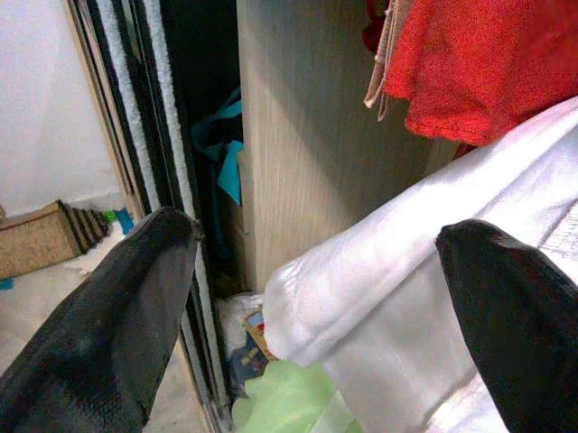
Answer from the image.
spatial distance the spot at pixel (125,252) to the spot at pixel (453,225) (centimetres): 8.0
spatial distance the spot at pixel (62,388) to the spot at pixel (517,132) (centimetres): 13.7
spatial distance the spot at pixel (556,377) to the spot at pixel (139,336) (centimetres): 7.1
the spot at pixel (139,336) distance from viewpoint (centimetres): 6.5
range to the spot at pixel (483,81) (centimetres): 10.8
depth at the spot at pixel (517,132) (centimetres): 12.0
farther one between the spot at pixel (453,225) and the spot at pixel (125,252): spot at pixel (453,225)
